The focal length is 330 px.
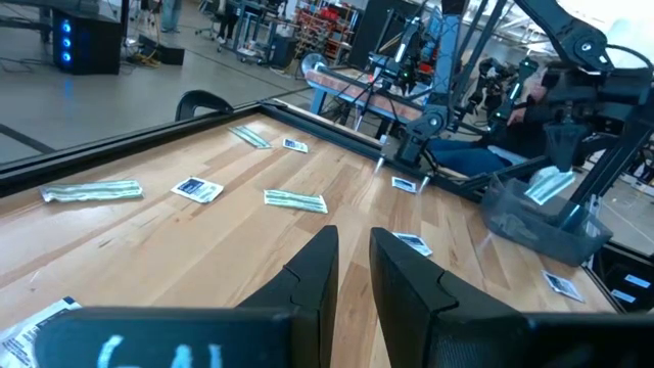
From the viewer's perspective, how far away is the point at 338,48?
13.065ft

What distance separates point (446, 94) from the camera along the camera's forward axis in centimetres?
67.0

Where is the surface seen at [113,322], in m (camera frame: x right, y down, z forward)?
(-0.022, 0.014, 0.034)

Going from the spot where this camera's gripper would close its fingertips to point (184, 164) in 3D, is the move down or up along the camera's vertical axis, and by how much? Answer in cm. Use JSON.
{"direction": "up", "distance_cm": 5.2}

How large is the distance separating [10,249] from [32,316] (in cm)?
7.5

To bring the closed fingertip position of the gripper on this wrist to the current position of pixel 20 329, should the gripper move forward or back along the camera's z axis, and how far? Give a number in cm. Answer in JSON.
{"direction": "forward", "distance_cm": 10.6}

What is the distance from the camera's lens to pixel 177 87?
3786mm

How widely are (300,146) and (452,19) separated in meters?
0.384

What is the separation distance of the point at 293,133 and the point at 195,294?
0.522 meters

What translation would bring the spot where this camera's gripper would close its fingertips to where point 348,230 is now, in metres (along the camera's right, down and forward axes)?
(0.016, 0.040, 0.347)

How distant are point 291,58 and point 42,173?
4417mm

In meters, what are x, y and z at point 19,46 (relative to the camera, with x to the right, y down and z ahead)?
(-3.244, -1.474, 3.438)

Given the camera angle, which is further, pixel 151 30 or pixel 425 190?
pixel 151 30

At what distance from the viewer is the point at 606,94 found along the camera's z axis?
543mm

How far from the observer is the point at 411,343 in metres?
0.071

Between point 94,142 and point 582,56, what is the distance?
2.493 feet

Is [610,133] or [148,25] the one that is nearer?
[610,133]

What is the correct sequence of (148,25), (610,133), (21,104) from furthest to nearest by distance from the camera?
(148,25), (21,104), (610,133)

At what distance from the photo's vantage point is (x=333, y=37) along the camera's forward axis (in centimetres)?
399.8

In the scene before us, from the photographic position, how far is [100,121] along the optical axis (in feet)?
8.569

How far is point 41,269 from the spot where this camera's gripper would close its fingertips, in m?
0.283

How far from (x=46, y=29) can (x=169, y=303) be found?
14.639 feet

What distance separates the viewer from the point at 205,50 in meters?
4.930

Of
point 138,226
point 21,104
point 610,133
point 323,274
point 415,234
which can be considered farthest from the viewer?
point 21,104

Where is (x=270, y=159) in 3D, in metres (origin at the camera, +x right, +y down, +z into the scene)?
(-0.103, -0.047, 0.575)

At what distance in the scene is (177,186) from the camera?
0.413 metres
